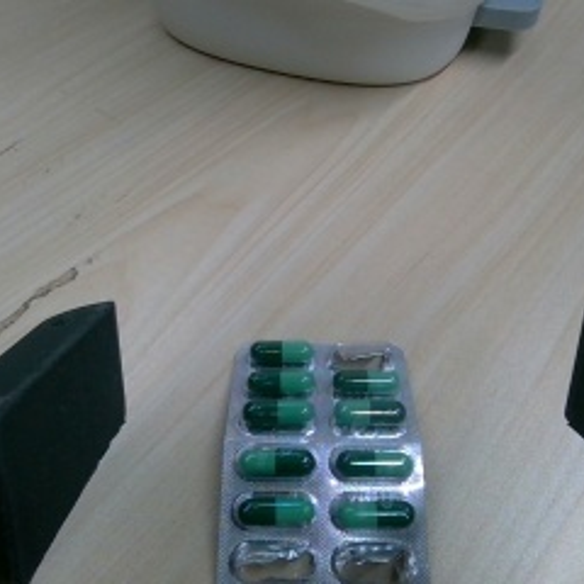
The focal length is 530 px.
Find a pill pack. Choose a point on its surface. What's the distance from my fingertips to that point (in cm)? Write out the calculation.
Where the fingertips would meet: pixel (344, 327), depth ≈ 11.4 cm
Pill pack: pixel (322, 468), depth ≈ 15.6 cm
Forward = object depth - fingertip depth = 15.6 - 11.4 = 4.2 cm
Right of the fingertips ≈ -0.3 cm
Down from the fingertips ≈ 4.5 cm
Straight-line distance = √(forward² + right² + down²) = √(4.2² + (-0.3)² + 4.5²) = 6.2 cm
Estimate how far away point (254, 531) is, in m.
0.148
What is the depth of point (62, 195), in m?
0.226
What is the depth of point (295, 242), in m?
0.216
